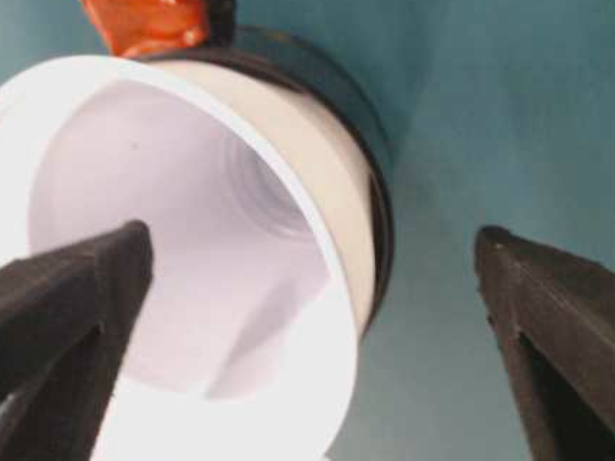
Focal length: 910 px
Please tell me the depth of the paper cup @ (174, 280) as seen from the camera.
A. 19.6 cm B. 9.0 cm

A

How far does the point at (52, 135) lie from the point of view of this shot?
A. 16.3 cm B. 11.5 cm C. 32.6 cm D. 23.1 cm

A

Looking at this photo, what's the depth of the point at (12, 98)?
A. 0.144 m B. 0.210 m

A

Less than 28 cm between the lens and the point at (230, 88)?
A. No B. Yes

B

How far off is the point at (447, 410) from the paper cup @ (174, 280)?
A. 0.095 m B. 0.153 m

A

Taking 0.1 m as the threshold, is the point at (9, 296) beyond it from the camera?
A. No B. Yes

A

